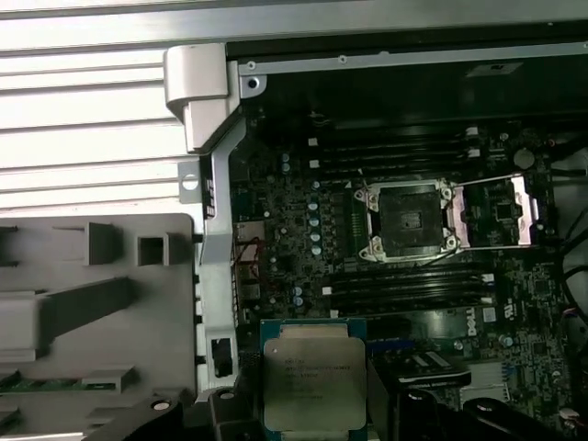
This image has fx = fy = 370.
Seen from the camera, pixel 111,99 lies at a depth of thirty-seven centimetres.
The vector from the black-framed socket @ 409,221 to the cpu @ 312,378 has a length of twenty-three centimetres.
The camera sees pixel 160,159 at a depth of thirty-seven centimetres.
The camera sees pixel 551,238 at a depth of thirty-five centimetres.
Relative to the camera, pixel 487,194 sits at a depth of thirty-five centimetres.
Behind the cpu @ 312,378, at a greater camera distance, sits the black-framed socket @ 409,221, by nineteen centimetres.
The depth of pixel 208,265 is nineteen centimetres.
